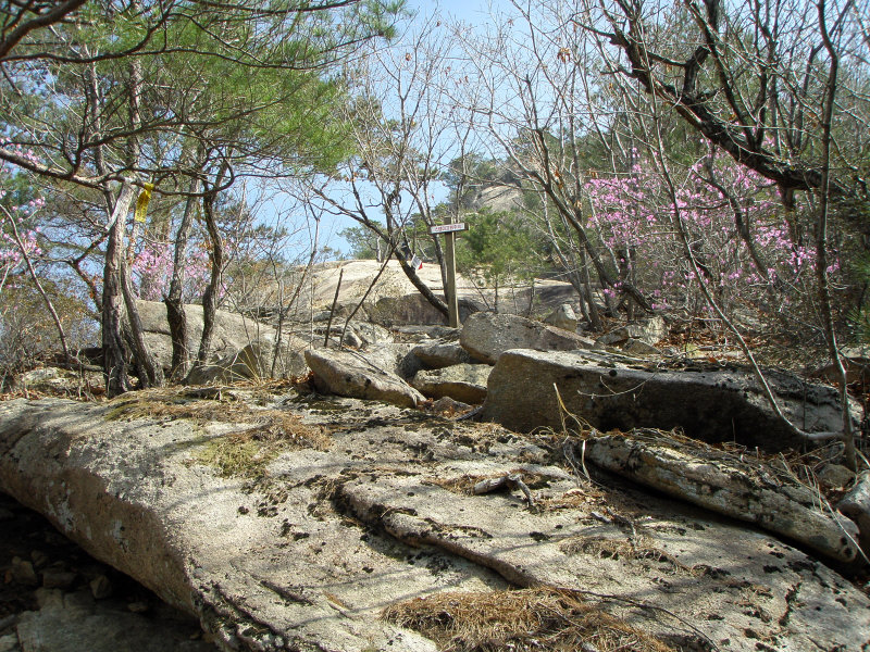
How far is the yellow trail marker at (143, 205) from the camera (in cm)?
443.4
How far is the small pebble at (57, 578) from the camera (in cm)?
275.4
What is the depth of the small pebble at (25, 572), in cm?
282.0
